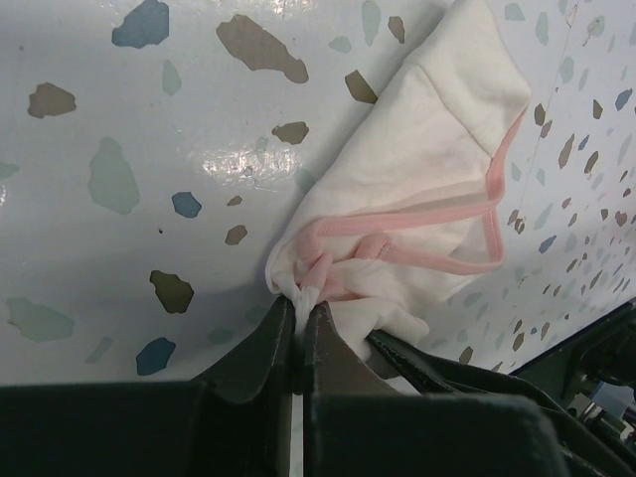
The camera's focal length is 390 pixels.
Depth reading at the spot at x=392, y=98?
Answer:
roughly 13.9 cm
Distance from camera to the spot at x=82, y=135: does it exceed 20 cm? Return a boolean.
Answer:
false
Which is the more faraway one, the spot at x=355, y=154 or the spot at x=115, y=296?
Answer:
the spot at x=355, y=154
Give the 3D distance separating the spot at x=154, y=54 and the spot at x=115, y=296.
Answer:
roughly 7.2 cm
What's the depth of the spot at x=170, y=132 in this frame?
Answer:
roughly 11.0 cm
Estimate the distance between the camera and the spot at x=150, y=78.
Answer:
roughly 10.2 cm
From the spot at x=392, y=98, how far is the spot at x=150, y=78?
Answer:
roughly 8.0 cm
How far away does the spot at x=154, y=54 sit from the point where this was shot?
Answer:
roughly 10.0 cm
